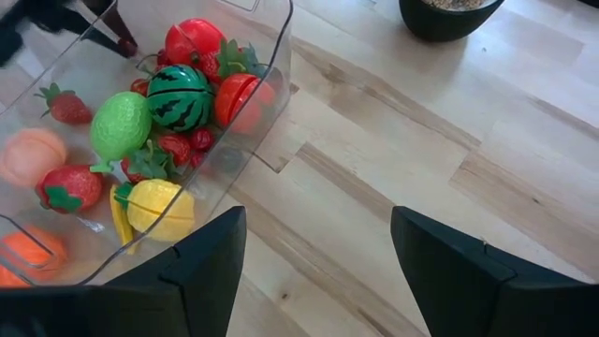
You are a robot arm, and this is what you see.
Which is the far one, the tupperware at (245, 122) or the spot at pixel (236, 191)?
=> the spot at pixel (236, 191)
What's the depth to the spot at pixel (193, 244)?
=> 2.9 in
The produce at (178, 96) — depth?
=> 10.4 in
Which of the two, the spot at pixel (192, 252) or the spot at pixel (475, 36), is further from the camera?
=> the spot at pixel (475, 36)
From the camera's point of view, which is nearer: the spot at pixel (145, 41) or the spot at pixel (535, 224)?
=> the spot at pixel (535, 224)
